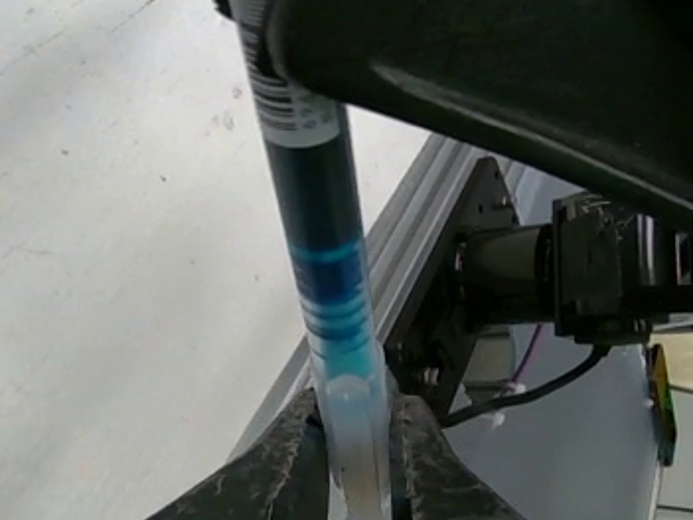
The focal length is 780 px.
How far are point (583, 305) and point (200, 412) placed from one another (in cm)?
22.0

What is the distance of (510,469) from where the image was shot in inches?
21.98

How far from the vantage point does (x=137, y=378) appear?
0.943 ft

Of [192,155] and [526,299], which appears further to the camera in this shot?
[526,299]

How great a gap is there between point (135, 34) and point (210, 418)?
5.96 inches

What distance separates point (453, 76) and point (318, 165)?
0.018m

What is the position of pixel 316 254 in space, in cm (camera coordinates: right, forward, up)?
(-0.4, 9.8, 0.1)

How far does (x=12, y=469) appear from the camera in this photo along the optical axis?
0.799ft

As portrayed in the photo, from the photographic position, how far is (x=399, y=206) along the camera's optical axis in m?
0.457

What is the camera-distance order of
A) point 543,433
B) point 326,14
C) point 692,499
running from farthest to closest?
point 692,499 → point 543,433 → point 326,14

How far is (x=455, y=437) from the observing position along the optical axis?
0.488 metres

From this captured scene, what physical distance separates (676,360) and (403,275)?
1531mm

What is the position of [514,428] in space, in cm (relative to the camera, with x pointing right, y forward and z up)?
(12.7, 57.2, -12.7)

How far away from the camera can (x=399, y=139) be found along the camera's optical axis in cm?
46.5

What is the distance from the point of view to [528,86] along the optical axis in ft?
0.264

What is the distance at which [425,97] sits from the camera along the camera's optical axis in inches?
2.95

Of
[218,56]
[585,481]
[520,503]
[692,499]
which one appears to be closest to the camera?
[218,56]

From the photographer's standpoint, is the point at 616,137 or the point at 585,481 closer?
the point at 616,137

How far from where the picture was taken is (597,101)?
0.086 meters

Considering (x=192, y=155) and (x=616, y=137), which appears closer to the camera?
(x=616, y=137)

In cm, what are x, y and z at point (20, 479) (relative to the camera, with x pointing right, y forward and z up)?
(-10.3, 24.5, -6.9)

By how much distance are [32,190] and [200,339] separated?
0.290 ft

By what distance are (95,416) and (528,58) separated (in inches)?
9.12
